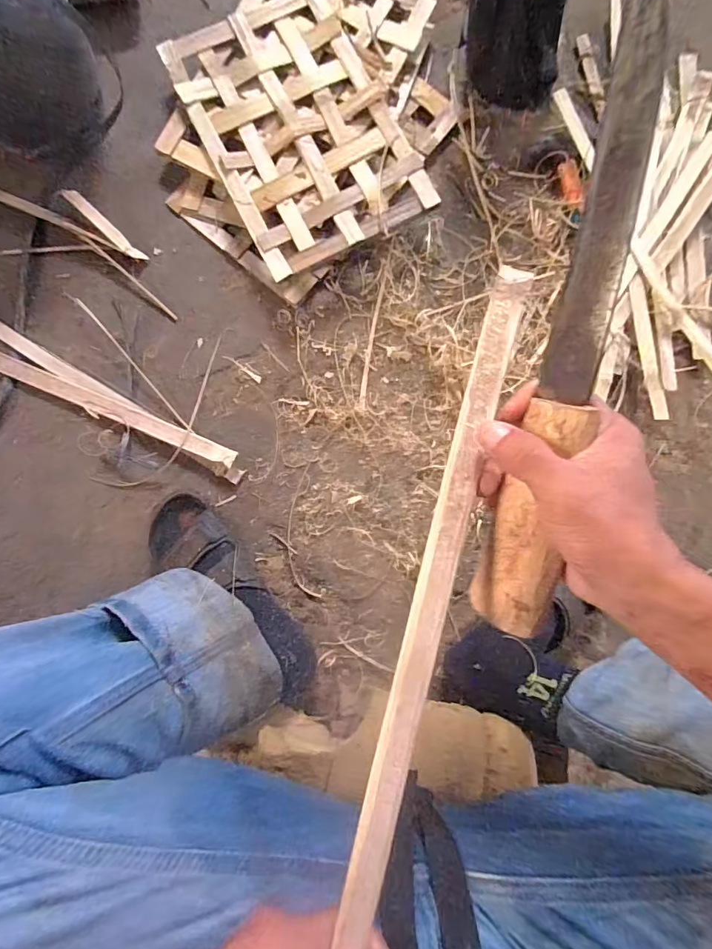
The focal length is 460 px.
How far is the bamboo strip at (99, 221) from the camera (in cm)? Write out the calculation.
Edge pixels: (63, 189), (141, 261)
Actual span ≈ 13.7 cm
Span in the image = √((141 − 63)² + (261 − 189)²) = 106 px
Depth = focal length × actual span ÷ span in the image = 460 × 13.7 ÷ 106 = 59.5 cm
